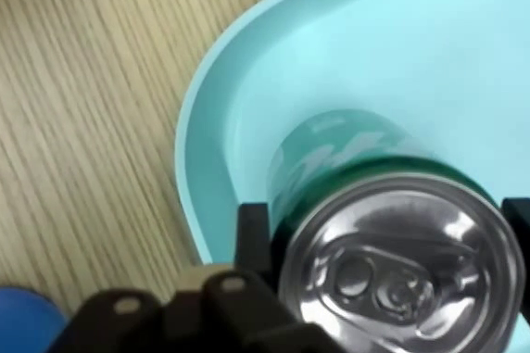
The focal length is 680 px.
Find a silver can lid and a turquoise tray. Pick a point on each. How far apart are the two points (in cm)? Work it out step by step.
Silver can lid: at (402, 270), depth ≈ 14.7 cm
Turquoise tray: at (498, 29), depth ≈ 25.4 cm
Gap across the image ≈ 9.5 cm
Depth gap = 25.4 - 14.7 = 10.7 cm
Straight-line distance = √(gap across the image² + depth gap²) = √(9.5² + 10.7²) = 14.3 cm
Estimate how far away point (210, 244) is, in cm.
24.7
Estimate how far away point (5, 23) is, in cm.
25.1
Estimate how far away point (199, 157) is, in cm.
24.6
